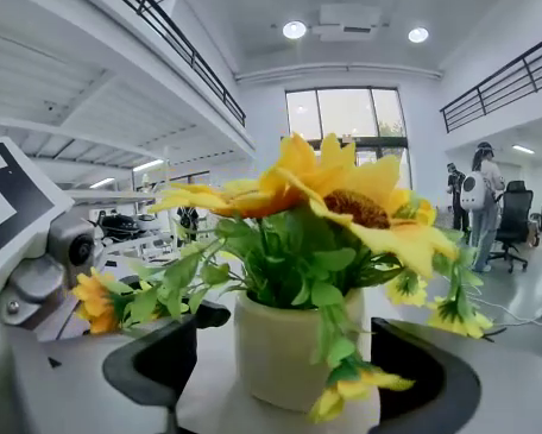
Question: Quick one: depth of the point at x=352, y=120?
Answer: The point at x=352, y=120 sits about 405.0cm away.

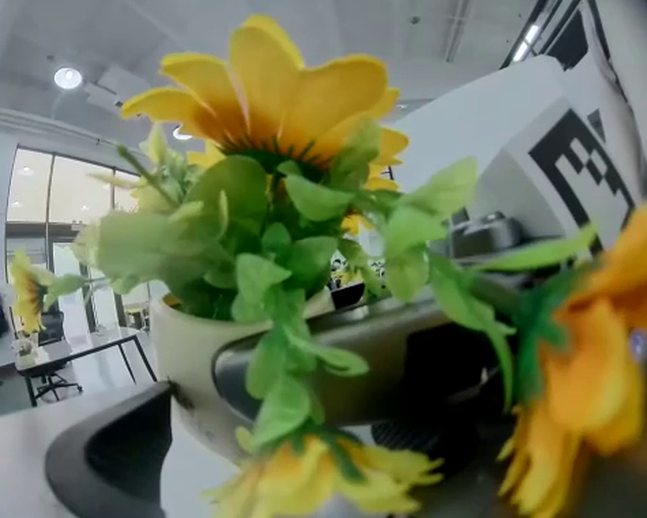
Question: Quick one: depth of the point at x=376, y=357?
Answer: The point at x=376, y=357 sits about 5.3cm away.

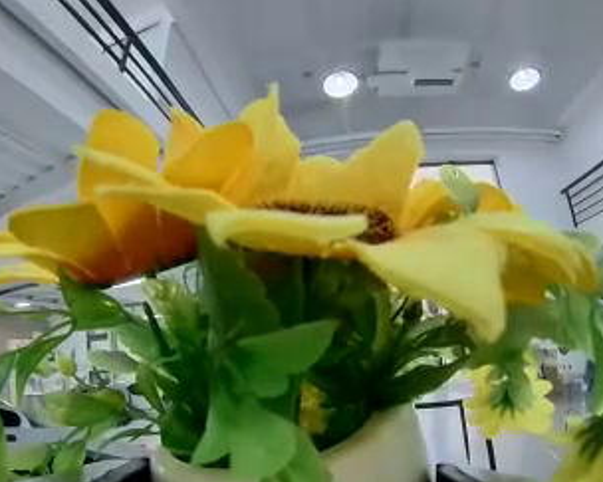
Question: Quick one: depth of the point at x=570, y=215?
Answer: The point at x=570, y=215 sits about 431.9cm away.

